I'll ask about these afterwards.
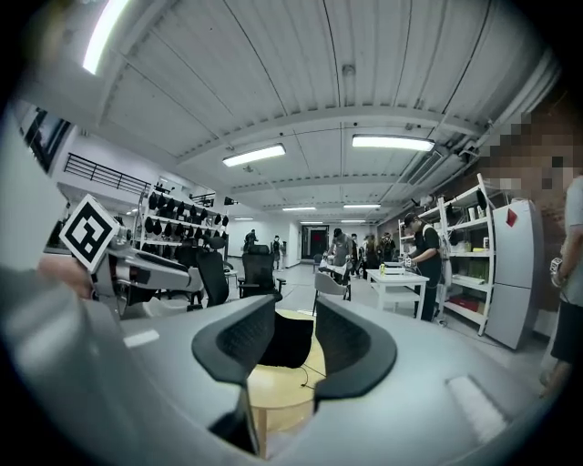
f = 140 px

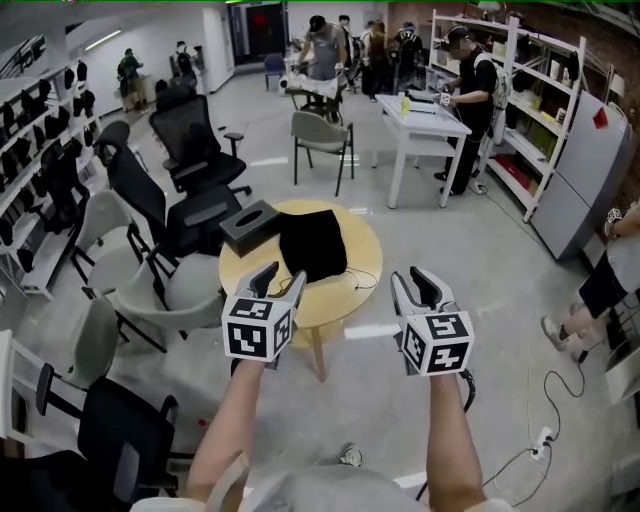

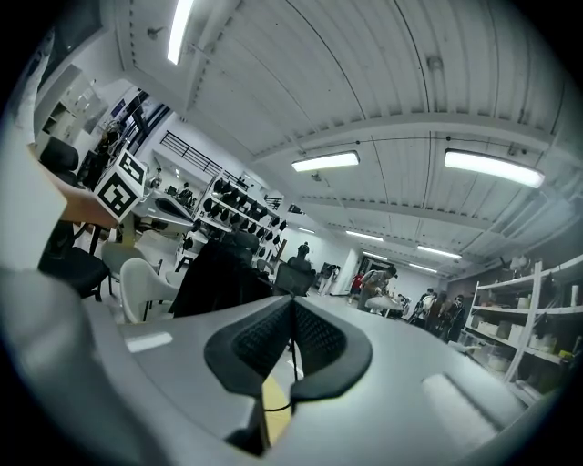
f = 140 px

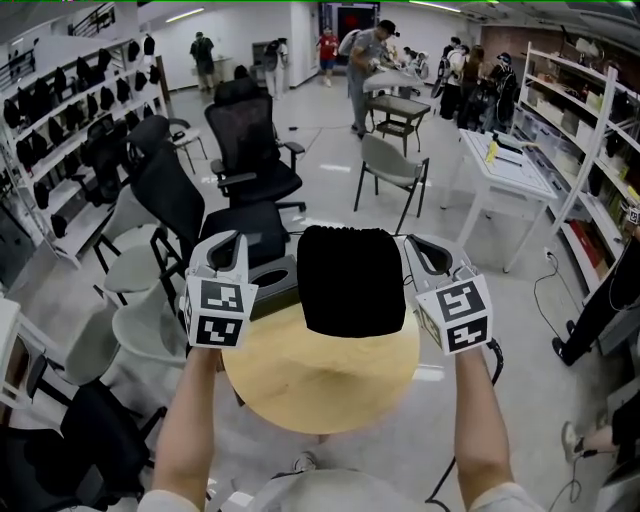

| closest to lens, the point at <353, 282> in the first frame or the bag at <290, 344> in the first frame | the bag at <290, 344> in the first frame |
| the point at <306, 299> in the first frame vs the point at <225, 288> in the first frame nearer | the point at <225, 288> in the first frame |
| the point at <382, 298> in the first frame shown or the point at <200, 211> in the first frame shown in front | the point at <382, 298> in the first frame shown |
